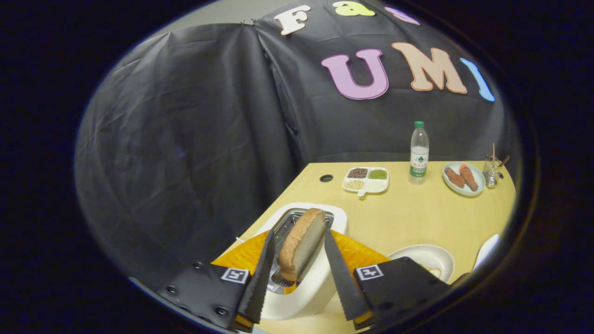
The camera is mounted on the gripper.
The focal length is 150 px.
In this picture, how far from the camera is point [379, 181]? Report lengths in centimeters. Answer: 50.1 cm
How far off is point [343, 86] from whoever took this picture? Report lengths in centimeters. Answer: 66.5 cm
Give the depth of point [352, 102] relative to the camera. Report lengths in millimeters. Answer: 688 mm
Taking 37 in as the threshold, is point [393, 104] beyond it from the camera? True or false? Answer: false
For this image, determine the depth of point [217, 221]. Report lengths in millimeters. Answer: 572 mm
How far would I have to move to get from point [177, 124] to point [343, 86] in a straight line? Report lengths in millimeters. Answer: 810 mm
